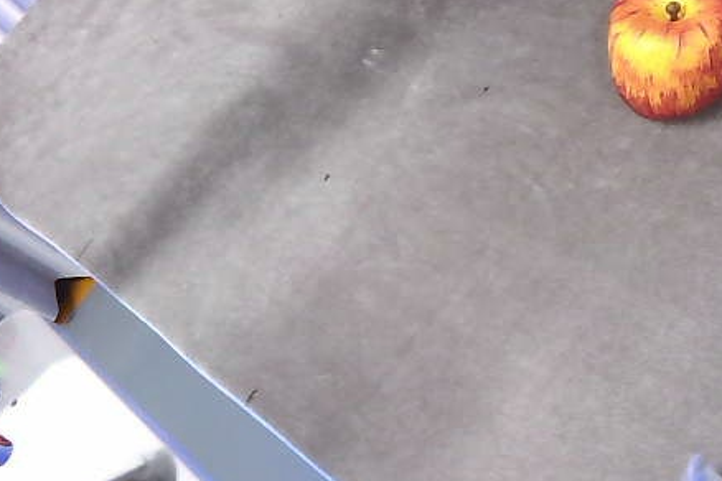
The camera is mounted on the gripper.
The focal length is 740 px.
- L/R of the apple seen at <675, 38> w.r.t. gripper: Right.
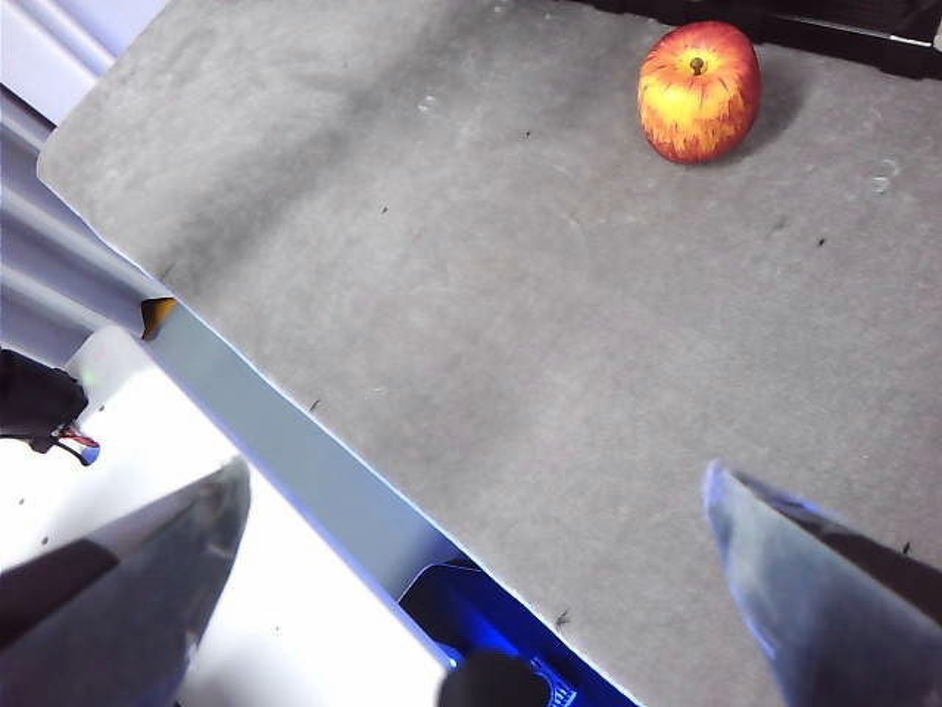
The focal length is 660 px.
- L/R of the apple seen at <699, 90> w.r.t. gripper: Right.
